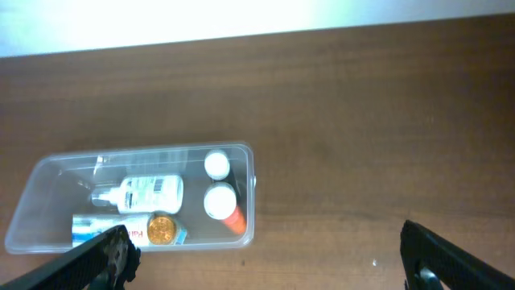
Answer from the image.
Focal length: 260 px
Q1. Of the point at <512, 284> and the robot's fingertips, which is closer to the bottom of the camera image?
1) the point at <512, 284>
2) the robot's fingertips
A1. 1)

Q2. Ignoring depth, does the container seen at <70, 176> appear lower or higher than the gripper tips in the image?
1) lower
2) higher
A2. 2)

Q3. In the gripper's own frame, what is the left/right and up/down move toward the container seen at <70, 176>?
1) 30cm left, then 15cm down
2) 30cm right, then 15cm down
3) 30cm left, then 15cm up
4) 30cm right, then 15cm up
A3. 1)

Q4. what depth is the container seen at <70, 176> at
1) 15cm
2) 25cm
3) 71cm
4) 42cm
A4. 4)

